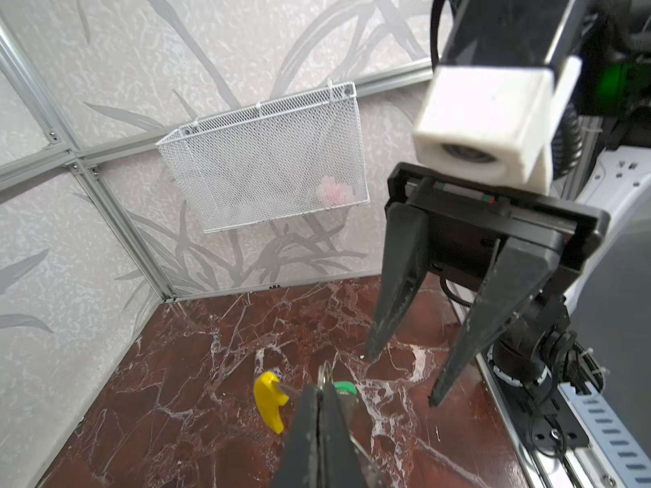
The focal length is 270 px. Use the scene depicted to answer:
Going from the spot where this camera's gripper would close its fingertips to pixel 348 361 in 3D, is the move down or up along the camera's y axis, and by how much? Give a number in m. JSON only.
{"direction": "down", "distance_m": 0.143}

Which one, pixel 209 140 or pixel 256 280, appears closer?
pixel 209 140

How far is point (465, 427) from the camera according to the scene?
373mm

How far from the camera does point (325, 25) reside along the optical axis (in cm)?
46.2

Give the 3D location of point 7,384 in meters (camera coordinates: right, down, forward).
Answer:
(-0.524, 0.217, 0.440)

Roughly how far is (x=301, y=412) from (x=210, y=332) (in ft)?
1.98

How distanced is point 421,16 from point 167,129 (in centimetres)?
50.8

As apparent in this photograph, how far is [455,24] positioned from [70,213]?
0.76 metres

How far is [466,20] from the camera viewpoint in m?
0.08

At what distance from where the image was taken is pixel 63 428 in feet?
1.61

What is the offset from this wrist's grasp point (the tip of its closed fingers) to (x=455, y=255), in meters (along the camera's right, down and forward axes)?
(0.082, -0.044, 0.075)

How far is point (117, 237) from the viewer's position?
668mm

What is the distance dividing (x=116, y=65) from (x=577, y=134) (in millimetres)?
687

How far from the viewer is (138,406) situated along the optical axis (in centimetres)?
49.7

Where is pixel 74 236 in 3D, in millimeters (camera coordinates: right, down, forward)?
(-535, -14, 572)

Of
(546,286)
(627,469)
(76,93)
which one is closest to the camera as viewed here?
(546,286)

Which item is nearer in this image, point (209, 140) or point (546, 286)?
point (546, 286)

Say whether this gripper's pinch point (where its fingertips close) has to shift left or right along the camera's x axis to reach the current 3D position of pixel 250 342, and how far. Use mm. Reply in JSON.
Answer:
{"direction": "left", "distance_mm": 154}

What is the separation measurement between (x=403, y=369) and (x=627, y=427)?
265 mm

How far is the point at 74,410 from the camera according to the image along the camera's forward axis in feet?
1.69

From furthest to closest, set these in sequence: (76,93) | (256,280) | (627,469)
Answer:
(256,280)
(76,93)
(627,469)

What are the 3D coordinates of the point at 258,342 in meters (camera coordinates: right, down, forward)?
(-0.139, 0.190, 0.559)

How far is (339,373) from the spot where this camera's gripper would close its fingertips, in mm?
408

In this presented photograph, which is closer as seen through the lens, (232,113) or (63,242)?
(232,113)

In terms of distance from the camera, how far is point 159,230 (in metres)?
0.69

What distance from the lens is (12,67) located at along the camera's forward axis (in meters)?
0.48
